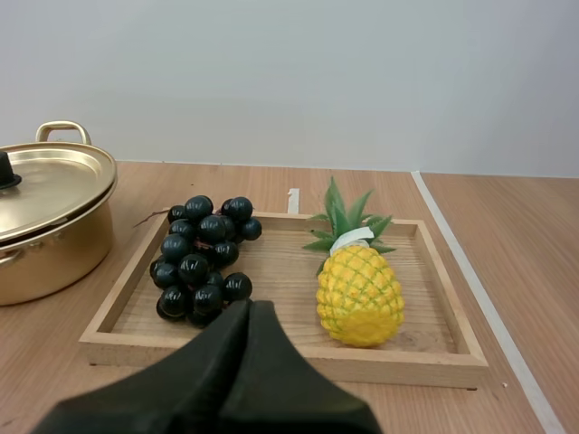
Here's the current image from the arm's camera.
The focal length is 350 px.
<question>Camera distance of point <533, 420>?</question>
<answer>0.214 meters</answer>
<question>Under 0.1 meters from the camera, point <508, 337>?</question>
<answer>No</answer>
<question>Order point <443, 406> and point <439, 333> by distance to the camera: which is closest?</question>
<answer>Point <443, 406></answer>
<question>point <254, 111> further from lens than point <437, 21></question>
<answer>Yes</answer>
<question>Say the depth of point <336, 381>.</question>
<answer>0.232 meters</answer>
